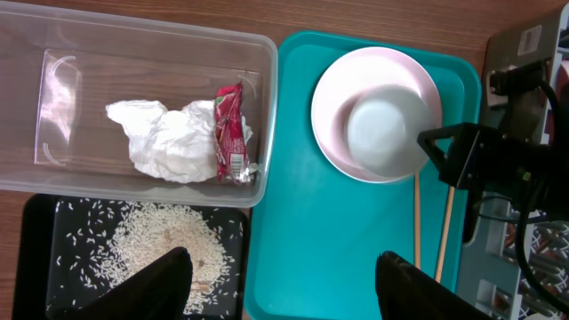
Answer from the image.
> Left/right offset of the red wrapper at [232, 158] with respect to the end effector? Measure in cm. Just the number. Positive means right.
-6.6
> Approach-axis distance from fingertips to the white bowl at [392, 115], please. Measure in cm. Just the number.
33.2
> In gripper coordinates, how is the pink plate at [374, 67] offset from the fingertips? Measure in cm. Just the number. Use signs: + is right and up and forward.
12.5, 1.1, 35.2
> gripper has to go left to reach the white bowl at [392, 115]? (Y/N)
N
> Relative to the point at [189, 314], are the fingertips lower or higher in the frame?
higher
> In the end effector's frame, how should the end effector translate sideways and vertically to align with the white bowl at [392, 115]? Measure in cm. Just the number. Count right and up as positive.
15.4, -5.3
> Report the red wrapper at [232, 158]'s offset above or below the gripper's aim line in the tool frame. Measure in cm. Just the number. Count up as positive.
-8.6
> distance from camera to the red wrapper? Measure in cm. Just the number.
36.2
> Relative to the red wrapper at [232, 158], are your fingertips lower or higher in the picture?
lower
